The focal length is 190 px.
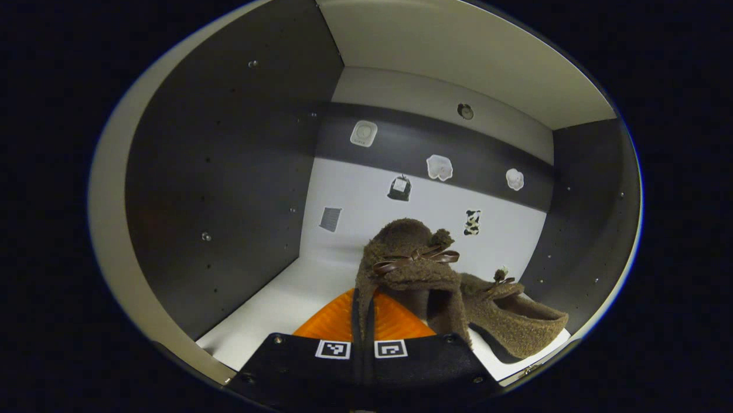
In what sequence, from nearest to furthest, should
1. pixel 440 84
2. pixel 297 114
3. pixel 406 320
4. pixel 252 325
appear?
pixel 406 320, pixel 252 325, pixel 297 114, pixel 440 84

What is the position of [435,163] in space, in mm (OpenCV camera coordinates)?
(126, -90, 320)

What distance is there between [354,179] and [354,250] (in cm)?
15.5

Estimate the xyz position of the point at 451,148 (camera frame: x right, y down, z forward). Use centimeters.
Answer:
(16.1, -12.5, 31.3)

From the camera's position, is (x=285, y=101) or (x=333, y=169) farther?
(x=333, y=169)

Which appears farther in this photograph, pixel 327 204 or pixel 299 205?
pixel 327 204

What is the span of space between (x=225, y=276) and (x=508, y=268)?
0.53m

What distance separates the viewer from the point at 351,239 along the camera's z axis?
1.165 ft

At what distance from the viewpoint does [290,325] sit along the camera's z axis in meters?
0.15

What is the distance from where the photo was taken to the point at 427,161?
32.1 cm

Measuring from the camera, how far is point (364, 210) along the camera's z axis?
34.7 centimetres

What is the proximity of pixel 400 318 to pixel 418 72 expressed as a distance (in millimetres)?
428

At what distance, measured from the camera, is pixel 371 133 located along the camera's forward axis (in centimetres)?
31.9

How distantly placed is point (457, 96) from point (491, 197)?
0.25m

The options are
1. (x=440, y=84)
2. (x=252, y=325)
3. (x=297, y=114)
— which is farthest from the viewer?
(x=440, y=84)

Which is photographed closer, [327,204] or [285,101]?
[285,101]

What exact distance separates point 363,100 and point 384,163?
148 mm

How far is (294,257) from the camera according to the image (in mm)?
314

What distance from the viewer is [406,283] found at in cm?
12.2

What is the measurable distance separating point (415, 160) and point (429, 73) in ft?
0.70

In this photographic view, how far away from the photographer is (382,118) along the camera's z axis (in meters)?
0.31

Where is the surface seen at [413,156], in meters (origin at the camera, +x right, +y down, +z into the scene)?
(0.086, -0.104, 0.324)

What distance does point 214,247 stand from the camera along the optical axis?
10.7 centimetres
